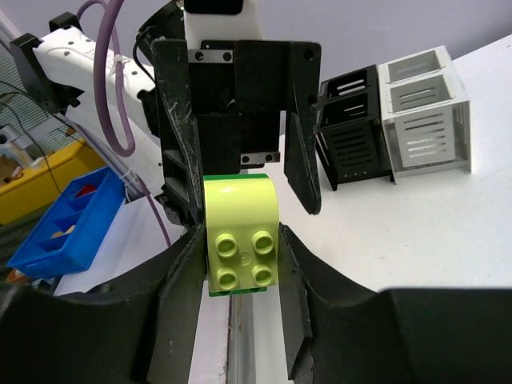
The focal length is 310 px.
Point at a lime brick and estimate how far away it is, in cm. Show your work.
Position in the image: (241, 235)
Opposite edges: (240, 174), (245, 292)
Apparent size = sqrt((245 - 240)^2 + (292 - 174)^2) = 118 px
True size: about 5.4 cm
Depth = focal length * true size / apparent size = 310 * 5.4 / 118 = 14.2 cm
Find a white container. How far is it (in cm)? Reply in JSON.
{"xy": [424, 121], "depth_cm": 44.0}
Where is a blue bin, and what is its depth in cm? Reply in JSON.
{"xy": [64, 217], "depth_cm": 90.4}
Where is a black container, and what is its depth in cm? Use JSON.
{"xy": [352, 136], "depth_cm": 49.6}
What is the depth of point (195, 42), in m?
0.222
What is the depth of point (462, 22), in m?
0.702
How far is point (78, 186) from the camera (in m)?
1.015
